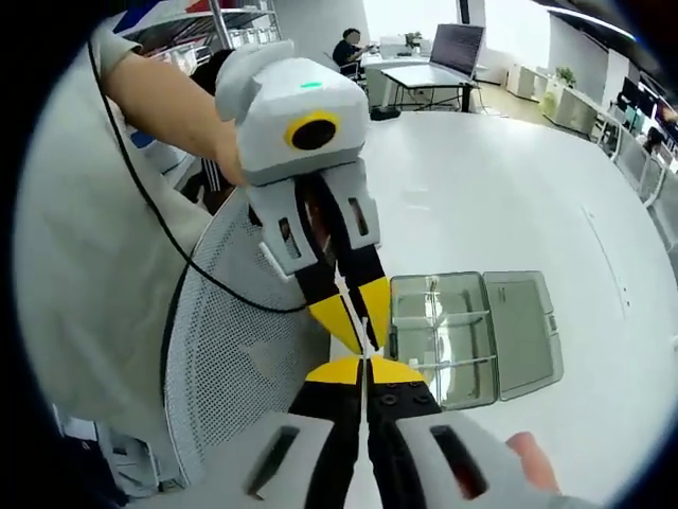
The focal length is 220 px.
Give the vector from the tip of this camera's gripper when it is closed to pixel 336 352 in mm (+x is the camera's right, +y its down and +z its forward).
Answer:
(-37, 68, 143)

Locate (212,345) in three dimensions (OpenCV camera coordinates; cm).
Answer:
(-15.2, 9.3, 18.6)

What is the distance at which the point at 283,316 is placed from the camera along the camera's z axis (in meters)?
0.273

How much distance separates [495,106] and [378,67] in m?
1.981

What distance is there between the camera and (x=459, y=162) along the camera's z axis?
43.5 centimetres

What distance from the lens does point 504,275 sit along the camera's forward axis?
0.253m

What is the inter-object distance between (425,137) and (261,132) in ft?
1.808

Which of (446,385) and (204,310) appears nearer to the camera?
(204,310)

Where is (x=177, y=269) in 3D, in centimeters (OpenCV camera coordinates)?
(-18.4, 1.3, 17.5)

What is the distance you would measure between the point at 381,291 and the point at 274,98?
0.123 meters

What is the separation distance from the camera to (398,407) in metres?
0.063

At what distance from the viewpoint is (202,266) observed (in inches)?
7.80

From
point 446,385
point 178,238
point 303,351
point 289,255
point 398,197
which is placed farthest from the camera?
point 398,197

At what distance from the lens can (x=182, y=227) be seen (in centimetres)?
19.6

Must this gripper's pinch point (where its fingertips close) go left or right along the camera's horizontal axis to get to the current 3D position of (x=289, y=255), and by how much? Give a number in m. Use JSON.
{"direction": "left", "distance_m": 0.051}

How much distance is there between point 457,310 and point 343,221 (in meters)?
0.214

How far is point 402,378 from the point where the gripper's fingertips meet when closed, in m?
0.045

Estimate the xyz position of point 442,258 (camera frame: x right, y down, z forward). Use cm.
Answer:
(12.9, 0.2, 31.8)

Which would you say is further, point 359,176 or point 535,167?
point 535,167

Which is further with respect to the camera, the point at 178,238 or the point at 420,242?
the point at 420,242

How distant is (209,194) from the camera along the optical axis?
2.383ft

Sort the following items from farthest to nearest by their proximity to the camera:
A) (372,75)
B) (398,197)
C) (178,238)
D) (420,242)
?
1. (372,75)
2. (398,197)
3. (420,242)
4. (178,238)

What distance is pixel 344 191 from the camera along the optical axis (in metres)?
0.142

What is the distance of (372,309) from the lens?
138 millimetres

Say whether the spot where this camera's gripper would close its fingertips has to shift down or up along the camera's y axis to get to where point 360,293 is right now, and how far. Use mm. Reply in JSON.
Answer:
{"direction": "up", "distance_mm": 33}

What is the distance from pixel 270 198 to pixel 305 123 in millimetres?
58

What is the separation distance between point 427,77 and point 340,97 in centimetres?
79.7
